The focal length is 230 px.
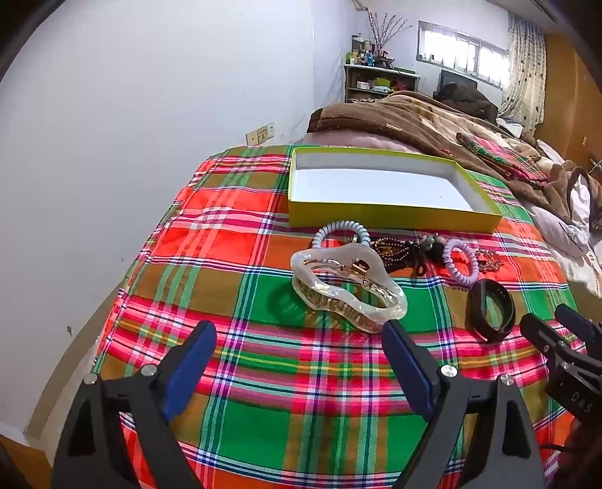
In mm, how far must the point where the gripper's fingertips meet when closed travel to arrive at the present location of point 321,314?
51

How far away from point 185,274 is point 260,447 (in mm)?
161

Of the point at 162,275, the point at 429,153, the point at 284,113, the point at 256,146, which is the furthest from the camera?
the point at 284,113

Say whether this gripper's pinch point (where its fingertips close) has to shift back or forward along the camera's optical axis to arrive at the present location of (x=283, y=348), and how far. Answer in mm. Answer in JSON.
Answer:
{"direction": "forward", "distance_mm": 28}

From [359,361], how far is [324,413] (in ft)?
0.15

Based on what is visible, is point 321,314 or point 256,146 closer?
point 321,314

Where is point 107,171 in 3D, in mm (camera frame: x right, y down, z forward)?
(-635, -293, 538)

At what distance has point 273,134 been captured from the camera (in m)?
1.27

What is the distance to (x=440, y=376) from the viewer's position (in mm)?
64

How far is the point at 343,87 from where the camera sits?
1.81m

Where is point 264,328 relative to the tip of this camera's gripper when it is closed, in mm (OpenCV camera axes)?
(-25, 18, 40)

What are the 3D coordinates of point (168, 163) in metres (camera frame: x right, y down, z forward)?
(-0.512, -0.381, 0.760)

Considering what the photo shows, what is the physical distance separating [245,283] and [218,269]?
0.100 feet

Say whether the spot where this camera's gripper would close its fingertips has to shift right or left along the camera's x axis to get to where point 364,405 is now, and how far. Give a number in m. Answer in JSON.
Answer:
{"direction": "right", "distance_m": 0.044}

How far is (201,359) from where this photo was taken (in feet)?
0.29

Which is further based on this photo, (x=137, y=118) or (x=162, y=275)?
(x=137, y=118)

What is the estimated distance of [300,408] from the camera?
127 millimetres

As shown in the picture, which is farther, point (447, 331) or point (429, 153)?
point (429, 153)

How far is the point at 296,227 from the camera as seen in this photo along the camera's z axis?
243mm

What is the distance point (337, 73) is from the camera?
159.6 centimetres

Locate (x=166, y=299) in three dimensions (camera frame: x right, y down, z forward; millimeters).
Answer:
(-120, 37, 184)

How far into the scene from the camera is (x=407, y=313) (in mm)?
172

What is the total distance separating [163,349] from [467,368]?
0.24 meters

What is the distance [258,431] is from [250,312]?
9.2 centimetres

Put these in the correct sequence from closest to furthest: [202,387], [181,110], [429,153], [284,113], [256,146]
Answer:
[202,387] → [256,146] → [429,153] → [181,110] → [284,113]

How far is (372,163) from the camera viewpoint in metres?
0.32

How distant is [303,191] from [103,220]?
749mm
